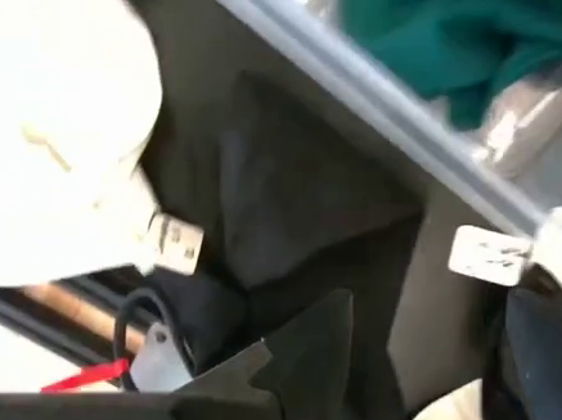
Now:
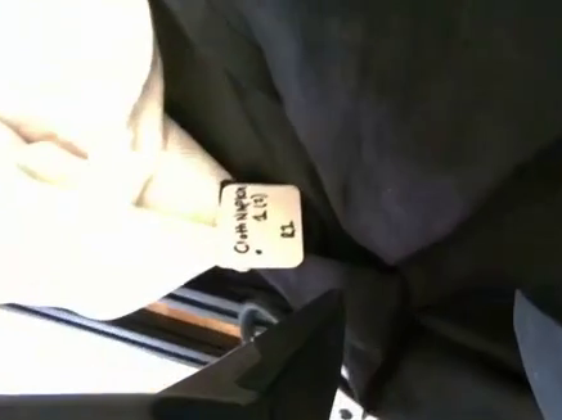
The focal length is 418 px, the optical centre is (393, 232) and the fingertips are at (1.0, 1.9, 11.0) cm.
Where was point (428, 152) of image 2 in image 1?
[287, 231]
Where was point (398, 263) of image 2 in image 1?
[250, 290]
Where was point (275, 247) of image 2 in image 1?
[179, 260]
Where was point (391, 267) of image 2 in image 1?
[246, 291]
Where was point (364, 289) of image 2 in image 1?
[221, 301]
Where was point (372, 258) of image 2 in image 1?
[236, 283]
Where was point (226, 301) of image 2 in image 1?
[113, 293]
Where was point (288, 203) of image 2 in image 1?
[195, 237]
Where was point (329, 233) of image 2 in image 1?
[214, 262]
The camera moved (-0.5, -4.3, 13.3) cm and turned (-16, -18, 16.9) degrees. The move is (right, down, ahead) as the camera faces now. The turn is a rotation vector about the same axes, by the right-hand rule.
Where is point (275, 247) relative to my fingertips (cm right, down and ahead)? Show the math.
Match in image 1: (179, 260)
Lens distortion: small
Corrected for the turn = (179, 260) rotated by (16, 18, -16.9) degrees = (323, 183)
Shift in y = 183 − 247 = -64 px
Pixels from centre = 183 − 232 = -49 px
Depth = (focal length × move down − pixels from centre × move ahead) ÷ shift = (418 × (-4.3) − (-49) × 13.3) ÷ (-64) = (-1797.4 − (-651.7)) ÷ (-64) = -1145.7 ÷ (-64) = 17.9 cm
Right of the camera = (x − centre x) × depth ÷ focal length = (275 − 393) × 17.9 ÷ 418 = -5.1 cm
Down from the camera = (y − centre y) × depth ÷ focal length = (247 − 232) × 17.9 ÷ 418 = 0.6 cm
Offset = (right, down, depth) − fingertips = (-5.1, 0.6, 17.9) − (1.0, 1.9, 11.0) = (-6.1, -1.3, 6.9) cm
Between the fingers? no
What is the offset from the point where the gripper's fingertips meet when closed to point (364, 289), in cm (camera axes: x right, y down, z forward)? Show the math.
Match in image 1: (221, 301)
Lens distortion: small
Corrected for the turn = (221, 301) rotated by (16, 18, -16.9) degrees = (370, 208)
Shift in y = 208 − 289 = -81 px
Pixels from centre = 208 − 232 = -24 px
Depth = (focal length × move down − pixels from centre × move ahead) ÷ shift = (418 × (-4.3) − (-24) × 13.3) ÷ (-81) = (-1797.4 − (-319.2)) ÷ (-81) = -1478.2 ÷ (-81) = 18.2 cm
Right of the camera = (x − centre x) × depth ÷ focal length = (364 − 393) × 18.2 ÷ 418 = -1.3 cm
Down from the camera = (y − centre y) × depth ÷ focal length = (289 − 232) × 18.2 ÷ 418 = 2.5 cm
Offset = (right, down, depth) − fingertips = (-1.3, 2.5, 18.2) − (1.0, 1.9, 11.0) = (-2.3, 0.6, 7.2) cm
Between the fingers? no
